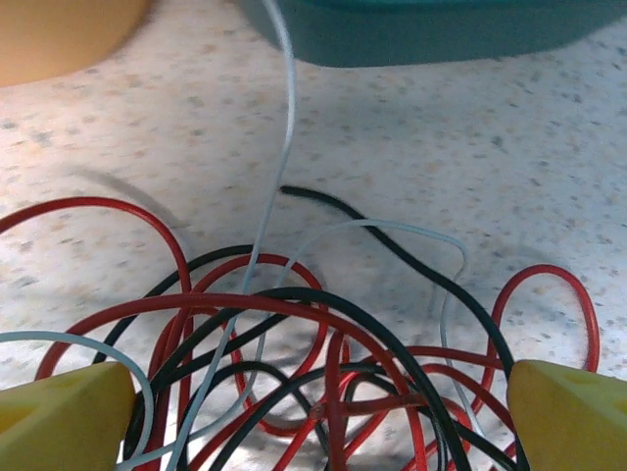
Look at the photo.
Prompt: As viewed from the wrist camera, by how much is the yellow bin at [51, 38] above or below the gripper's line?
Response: About 7.5 cm up.

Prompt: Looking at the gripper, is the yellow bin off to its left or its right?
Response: I'd say left.

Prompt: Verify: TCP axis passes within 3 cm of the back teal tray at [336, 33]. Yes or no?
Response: no

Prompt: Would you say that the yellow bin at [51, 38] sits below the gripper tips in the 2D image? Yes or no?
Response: No.

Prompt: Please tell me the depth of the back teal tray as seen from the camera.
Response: Approximately 9.4 cm.

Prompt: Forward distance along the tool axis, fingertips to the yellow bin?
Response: Around 4.5 cm forward.

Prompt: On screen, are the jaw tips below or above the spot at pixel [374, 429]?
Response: The jaw tips appear above the spot at pixel [374, 429] in the camera image.

